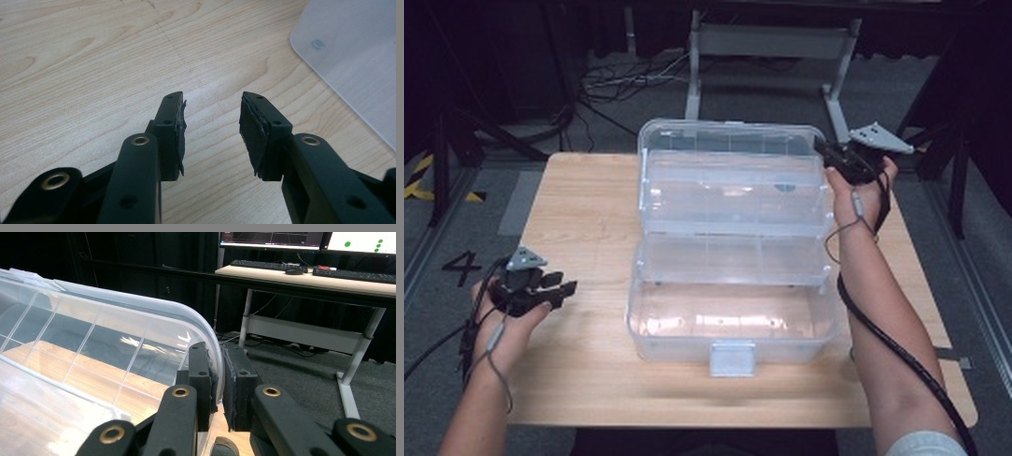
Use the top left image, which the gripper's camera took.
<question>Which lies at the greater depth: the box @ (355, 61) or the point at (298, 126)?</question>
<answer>The box @ (355, 61) sits farther back.</answer>
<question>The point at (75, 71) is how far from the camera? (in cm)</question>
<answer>About 16.9 cm from the camera.</answer>
